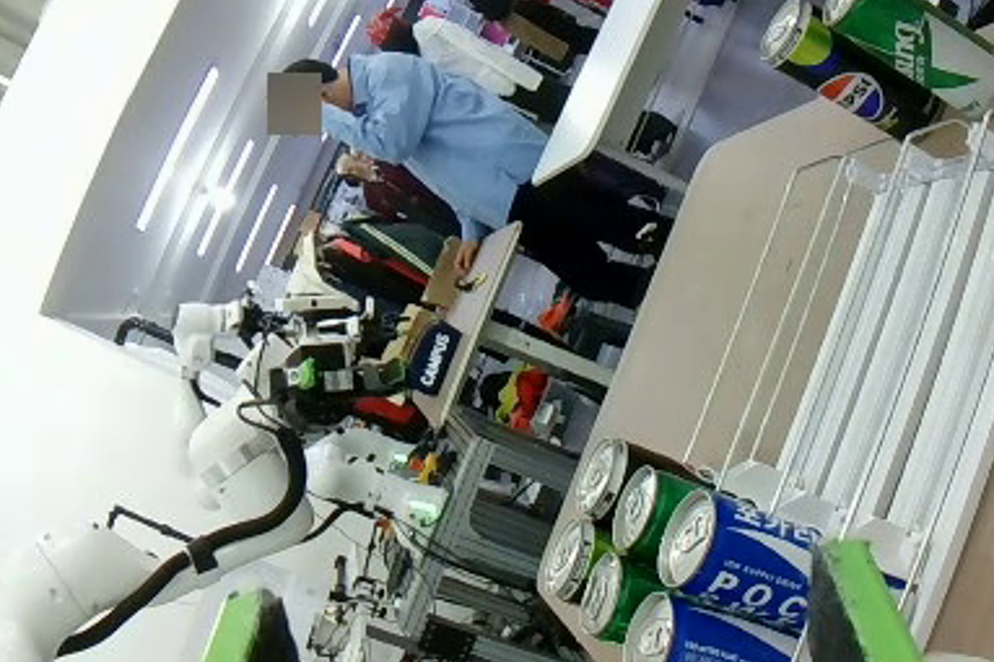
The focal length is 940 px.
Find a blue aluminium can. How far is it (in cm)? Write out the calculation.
Pixel: (733, 556)
Endpoints: (724, 609), (756, 510)
Size in the image = √((756 - 724)² + (609 - 510)²) = 104 px
Real size ≈ 5.2 cm
Distance = focal length · real size / size in the image = 940 · 5.2 / 104 = 47.0 cm
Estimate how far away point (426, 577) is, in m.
2.610
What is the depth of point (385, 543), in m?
2.967
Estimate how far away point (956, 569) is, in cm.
47.6
